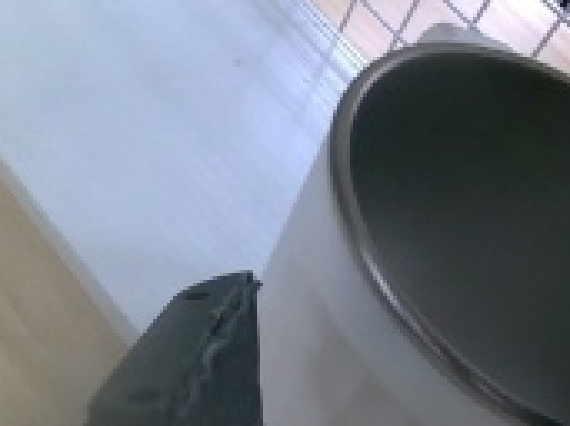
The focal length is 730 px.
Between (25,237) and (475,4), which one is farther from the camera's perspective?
(475,4)

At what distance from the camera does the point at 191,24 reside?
11.32 inches

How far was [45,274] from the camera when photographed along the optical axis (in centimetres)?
21.9

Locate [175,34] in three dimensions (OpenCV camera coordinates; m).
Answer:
(-0.039, -0.064, 0.280)

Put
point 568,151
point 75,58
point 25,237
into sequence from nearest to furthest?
point 568,151 → point 25,237 → point 75,58

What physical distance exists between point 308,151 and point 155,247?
7.3 centimetres

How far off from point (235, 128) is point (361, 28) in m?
0.10

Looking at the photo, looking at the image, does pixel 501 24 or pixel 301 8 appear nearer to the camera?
pixel 301 8

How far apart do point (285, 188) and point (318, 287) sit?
14.4 cm

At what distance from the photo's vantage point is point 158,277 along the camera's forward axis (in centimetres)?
21.1

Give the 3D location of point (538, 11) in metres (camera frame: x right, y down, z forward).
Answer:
(0.148, -0.117, 0.416)

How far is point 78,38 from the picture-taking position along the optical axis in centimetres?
26.4

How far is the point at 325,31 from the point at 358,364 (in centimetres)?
21.7

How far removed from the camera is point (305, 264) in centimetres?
11.1

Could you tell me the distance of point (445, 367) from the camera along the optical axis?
0.09 meters

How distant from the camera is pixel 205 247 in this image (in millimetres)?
222

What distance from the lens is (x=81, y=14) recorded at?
0.893ft

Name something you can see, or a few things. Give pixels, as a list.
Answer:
- single white cup (468, 334)
